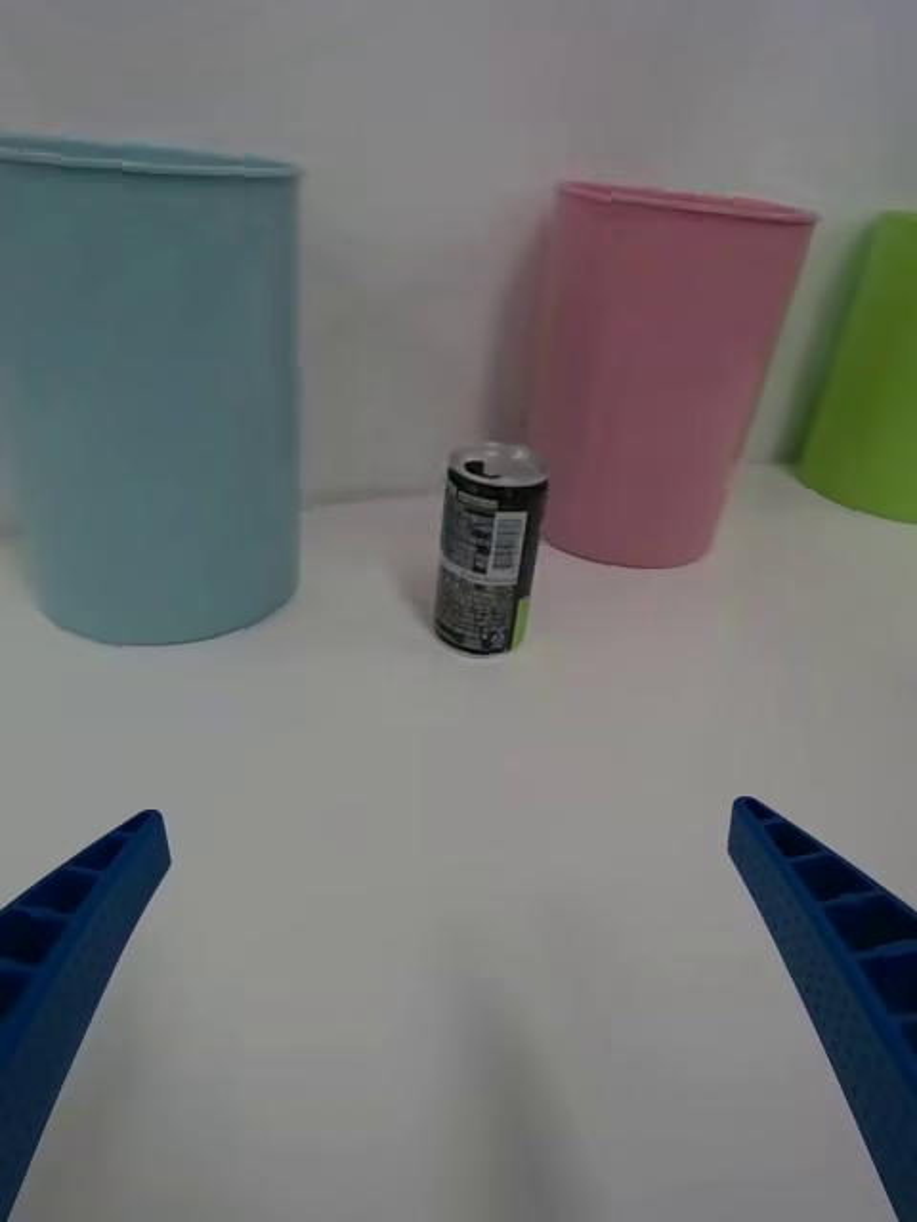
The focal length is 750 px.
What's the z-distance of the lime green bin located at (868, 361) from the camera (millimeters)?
~589 mm

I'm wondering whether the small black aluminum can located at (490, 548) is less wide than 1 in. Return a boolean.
false

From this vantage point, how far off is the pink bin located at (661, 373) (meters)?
~0.442 m

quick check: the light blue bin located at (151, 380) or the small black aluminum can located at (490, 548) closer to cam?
the light blue bin

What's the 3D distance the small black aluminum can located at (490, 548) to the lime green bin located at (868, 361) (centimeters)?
~41.2 cm

